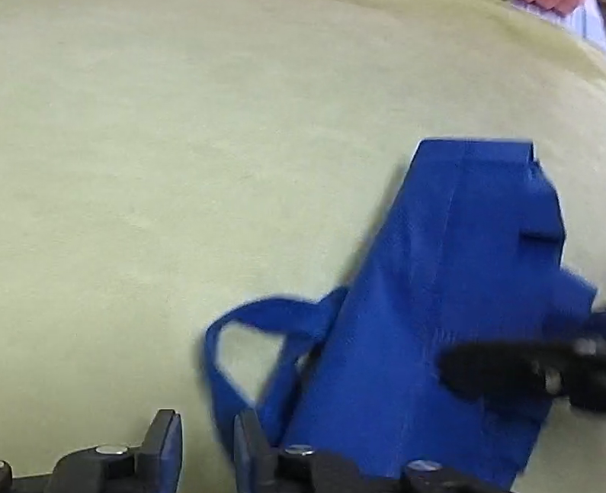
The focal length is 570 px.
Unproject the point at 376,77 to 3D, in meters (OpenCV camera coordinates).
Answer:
(0.049, -0.110, 0.359)

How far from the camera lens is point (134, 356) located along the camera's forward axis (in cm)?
21.8

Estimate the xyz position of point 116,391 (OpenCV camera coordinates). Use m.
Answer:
(-0.072, 0.056, 0.208)

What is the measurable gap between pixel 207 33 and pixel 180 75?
5.6 centimetres

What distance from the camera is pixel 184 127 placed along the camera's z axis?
303mm

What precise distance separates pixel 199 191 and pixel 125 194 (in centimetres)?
3.6

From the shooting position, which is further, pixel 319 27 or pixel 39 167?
pixel 319 27

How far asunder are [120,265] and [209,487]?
0.107 m

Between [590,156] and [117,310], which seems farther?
[590,156]

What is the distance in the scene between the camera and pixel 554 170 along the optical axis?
330 mm

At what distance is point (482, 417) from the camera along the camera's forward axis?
0.187 m

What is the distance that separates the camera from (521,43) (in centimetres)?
41.9

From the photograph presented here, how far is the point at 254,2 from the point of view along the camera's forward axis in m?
0.405

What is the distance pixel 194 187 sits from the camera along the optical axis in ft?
0.905

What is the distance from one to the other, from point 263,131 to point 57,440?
0.194 m

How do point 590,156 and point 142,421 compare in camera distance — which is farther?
point 590,156

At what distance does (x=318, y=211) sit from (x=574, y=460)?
0.552 ft

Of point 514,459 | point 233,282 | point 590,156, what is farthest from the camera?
point 590,156

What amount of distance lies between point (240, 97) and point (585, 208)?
0.709ft

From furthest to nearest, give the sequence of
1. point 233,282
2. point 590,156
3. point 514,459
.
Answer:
point 590,156 → point 233,282 → point 514,459

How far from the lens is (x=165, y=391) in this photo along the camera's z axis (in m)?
0.210

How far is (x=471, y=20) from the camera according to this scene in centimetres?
43.3

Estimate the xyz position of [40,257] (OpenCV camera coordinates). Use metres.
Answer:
(-0.120, 0.004, 0.241)
